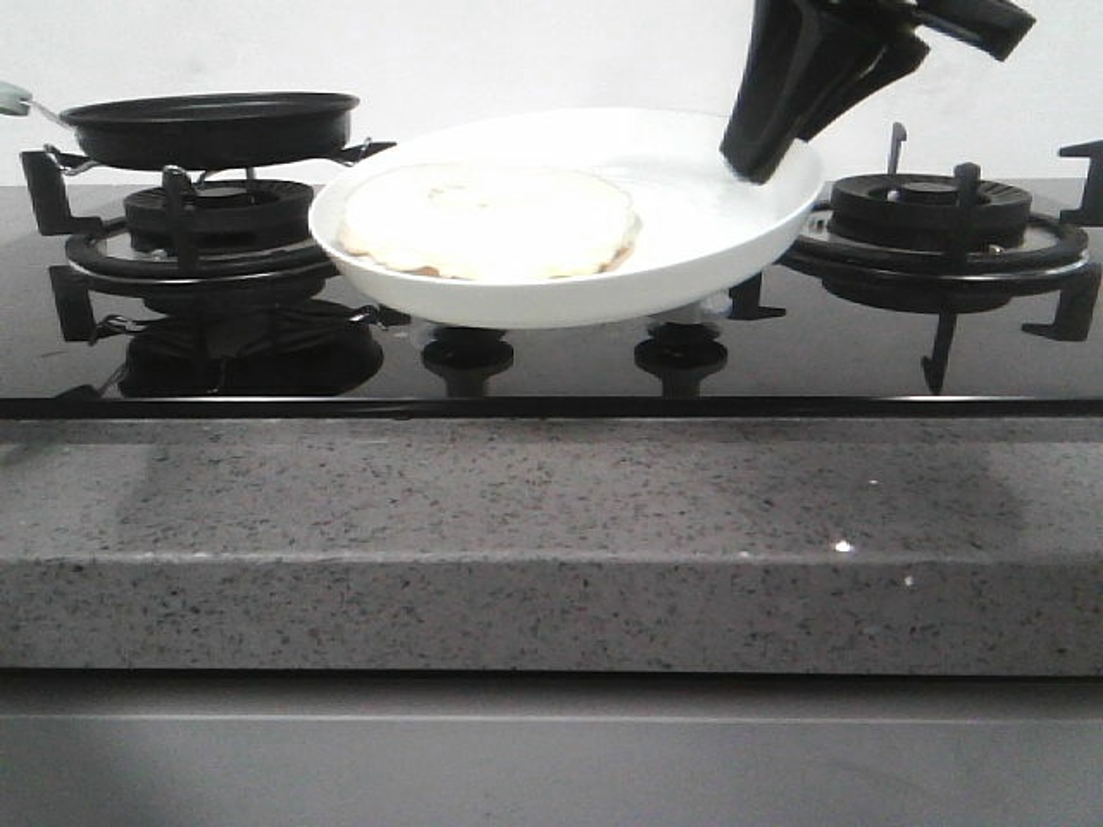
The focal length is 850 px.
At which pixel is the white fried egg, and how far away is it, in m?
(464, 221), 0.535 m
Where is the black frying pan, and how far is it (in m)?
(204, 130), 0.435 m
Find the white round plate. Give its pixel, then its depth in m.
(547, 216), 0.561 m
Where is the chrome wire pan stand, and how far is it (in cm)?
(66, 162), 49.9 cm
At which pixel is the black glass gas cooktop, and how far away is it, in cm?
(218, 290), 45.0 cm
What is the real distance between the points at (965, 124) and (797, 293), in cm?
20.5
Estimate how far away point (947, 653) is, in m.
0.24
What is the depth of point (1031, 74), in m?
0.75
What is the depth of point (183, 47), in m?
0.75
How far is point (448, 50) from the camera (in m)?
0.75
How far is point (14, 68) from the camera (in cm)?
76.5
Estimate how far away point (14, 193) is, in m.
0.80
